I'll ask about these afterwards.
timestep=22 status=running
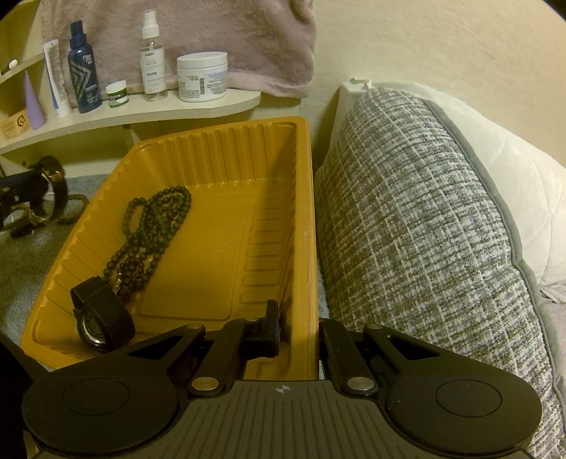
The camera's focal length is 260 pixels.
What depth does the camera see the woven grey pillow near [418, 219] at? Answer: ~16.4 centimetres
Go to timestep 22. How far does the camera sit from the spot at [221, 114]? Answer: ~27.5 centimetres
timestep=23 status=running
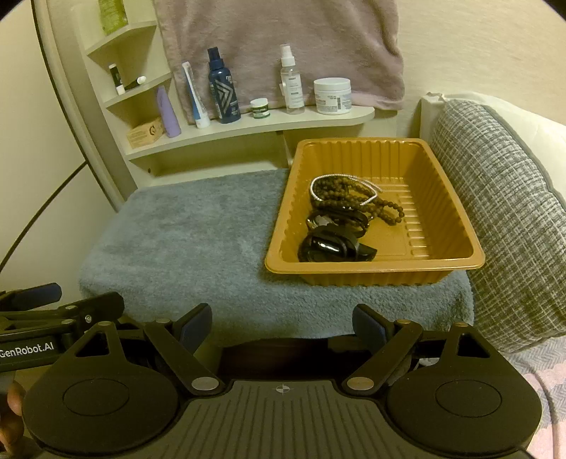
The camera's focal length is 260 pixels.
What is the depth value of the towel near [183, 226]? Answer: ~41.3 centimetres
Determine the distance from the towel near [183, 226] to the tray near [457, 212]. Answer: ~39.3 centimetres
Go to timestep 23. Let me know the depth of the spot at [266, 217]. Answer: ~39.3 centimetres
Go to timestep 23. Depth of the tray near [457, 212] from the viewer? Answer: ~24.5 centimetres
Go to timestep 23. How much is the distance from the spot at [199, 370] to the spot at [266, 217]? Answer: ~34.0 centimetres
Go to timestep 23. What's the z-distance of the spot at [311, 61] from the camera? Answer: ~38.9 centimetres
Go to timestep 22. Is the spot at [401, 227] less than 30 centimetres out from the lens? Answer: Yep
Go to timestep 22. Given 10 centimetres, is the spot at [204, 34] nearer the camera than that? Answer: Nope
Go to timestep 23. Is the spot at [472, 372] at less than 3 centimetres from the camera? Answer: Nope
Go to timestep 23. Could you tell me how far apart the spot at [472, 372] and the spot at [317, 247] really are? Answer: ~22.9 centimetres
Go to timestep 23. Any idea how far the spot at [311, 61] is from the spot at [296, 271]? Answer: ~38.6 centimetres
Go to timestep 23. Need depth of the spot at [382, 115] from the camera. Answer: ~45.6 centimetres
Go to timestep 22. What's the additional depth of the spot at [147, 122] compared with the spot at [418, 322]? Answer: ~14.3 centimetres
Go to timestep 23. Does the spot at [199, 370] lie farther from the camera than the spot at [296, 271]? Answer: Nope
